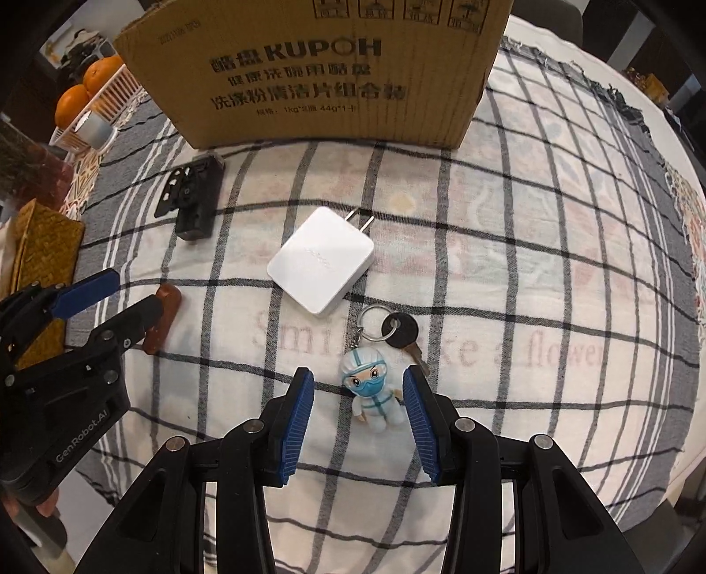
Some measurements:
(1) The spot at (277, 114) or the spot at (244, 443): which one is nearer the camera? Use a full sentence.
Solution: Out of the spot at (277, 114) and the spot at (244, 443), closest to the camera is the spot at (244, 443).
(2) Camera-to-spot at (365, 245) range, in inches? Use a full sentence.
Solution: The range from the camera to the spot at (365, 245) is 5.9 inches.
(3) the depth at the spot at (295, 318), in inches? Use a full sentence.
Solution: The estimated depth of the spot at (295, 318) from the camera is 6.7 inches.
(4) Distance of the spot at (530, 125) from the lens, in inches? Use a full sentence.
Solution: The distance between the lens and the spot at (530, 125) is 7.1 inches.
